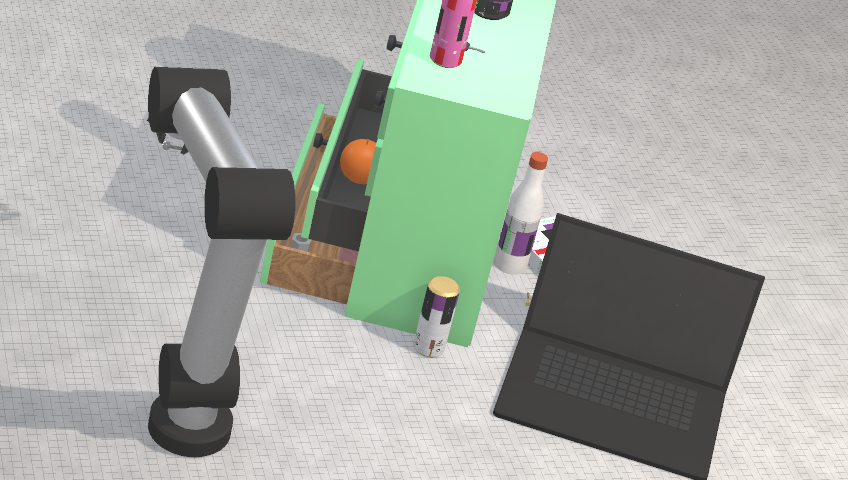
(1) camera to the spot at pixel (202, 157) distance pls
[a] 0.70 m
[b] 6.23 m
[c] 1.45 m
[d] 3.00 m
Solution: d
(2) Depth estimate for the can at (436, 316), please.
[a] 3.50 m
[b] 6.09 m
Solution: a
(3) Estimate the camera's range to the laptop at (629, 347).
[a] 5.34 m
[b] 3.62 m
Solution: b
